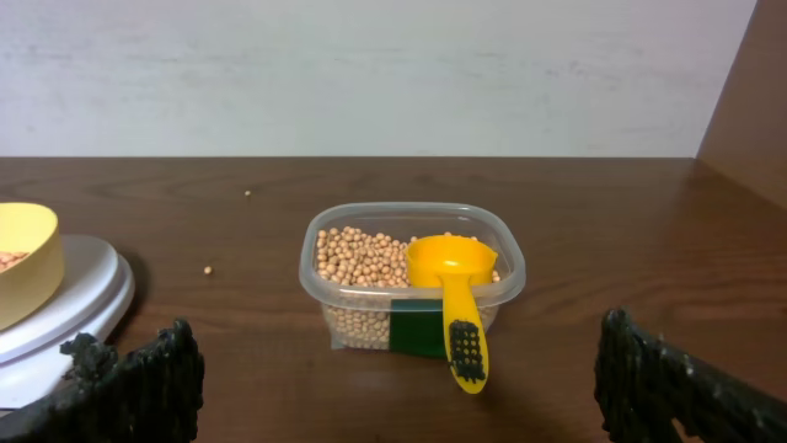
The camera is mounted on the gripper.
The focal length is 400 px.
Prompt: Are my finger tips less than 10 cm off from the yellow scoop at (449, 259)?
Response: Nope.

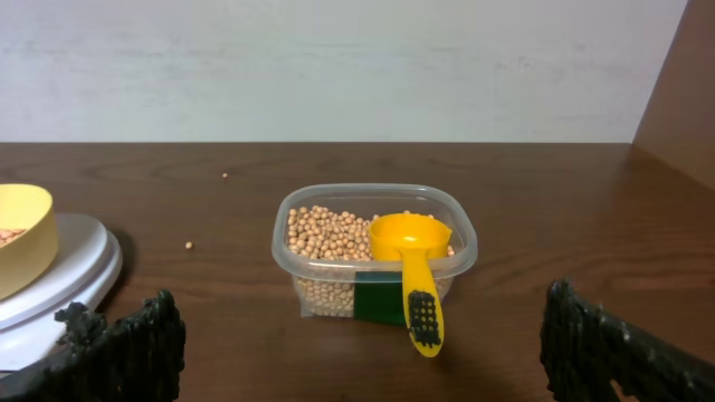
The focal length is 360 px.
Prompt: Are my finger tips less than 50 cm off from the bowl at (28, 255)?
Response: Yep.

